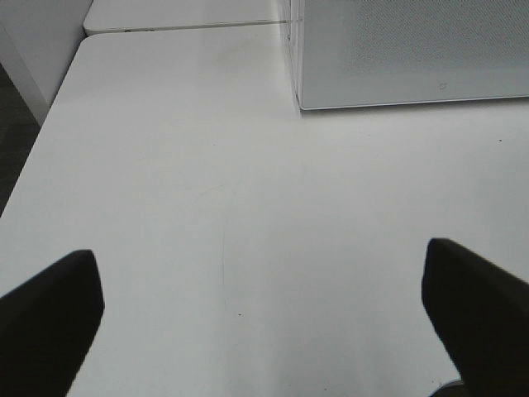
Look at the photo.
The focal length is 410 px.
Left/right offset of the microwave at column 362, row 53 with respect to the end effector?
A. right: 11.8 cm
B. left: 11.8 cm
A. right: 11.8 cm
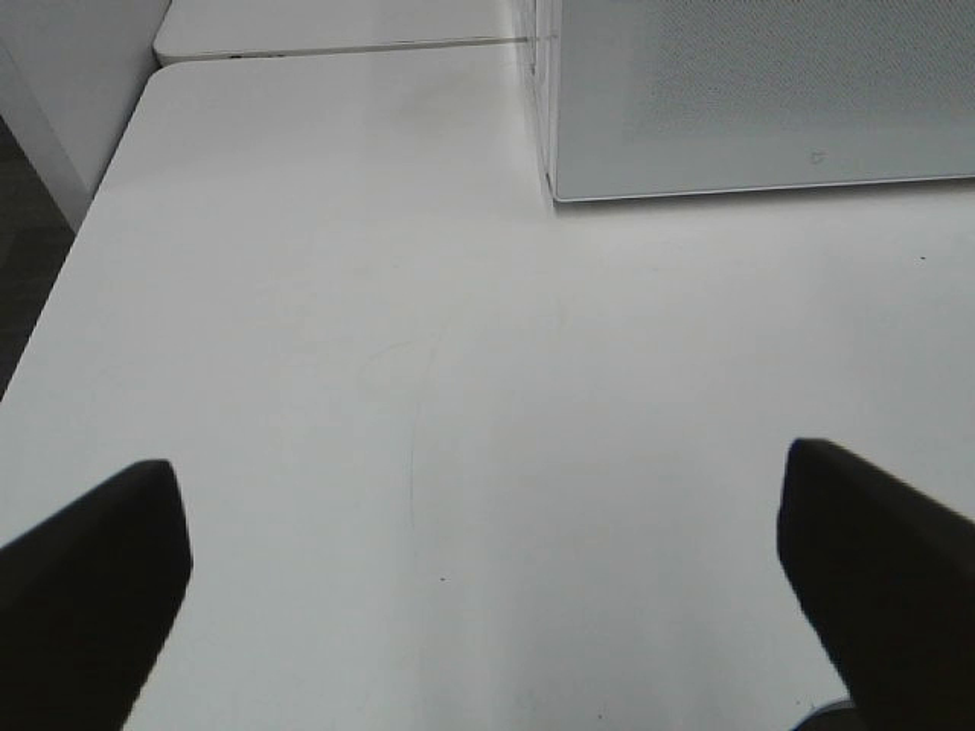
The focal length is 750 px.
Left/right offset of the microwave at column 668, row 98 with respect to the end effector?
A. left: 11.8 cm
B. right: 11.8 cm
B. right: 11.8 cm
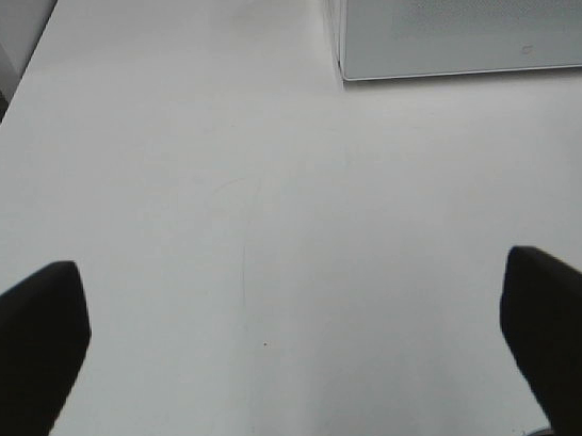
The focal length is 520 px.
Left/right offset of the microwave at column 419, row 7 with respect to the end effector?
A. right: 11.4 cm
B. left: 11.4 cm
A. right: 11.4 cm
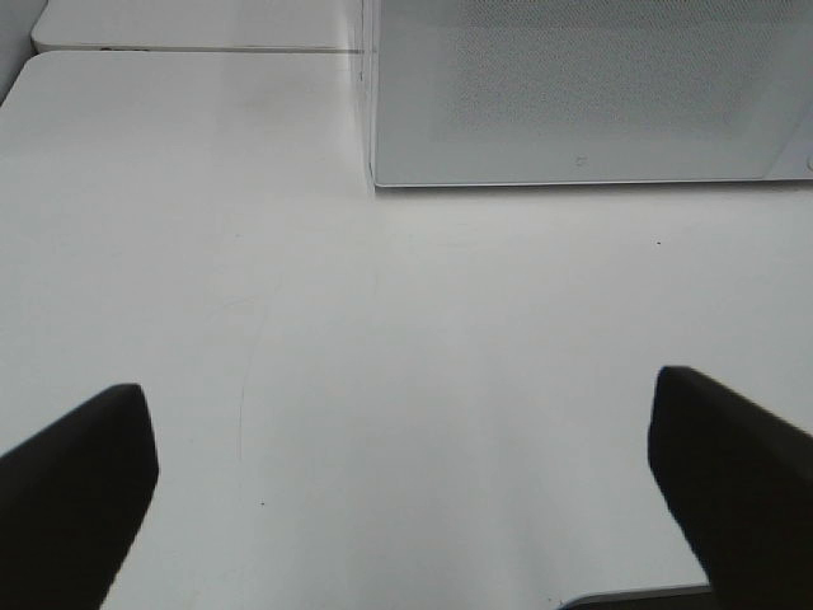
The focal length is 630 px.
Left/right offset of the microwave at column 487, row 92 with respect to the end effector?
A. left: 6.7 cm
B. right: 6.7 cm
B. right: 6.7 cm
